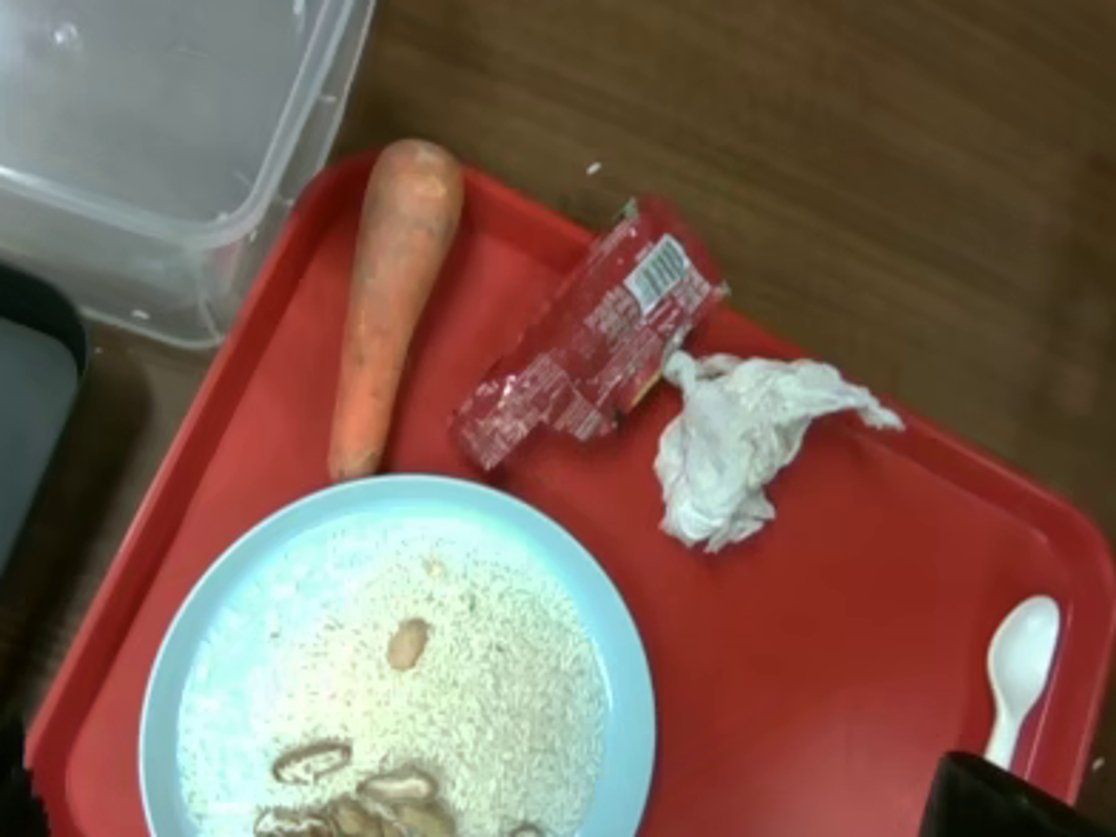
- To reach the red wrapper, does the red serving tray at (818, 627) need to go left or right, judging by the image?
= left
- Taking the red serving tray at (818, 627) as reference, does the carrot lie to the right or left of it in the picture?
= left
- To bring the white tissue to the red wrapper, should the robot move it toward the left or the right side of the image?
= left
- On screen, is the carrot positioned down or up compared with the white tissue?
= up
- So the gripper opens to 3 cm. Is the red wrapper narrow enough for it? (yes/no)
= No.
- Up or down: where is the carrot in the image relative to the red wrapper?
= up
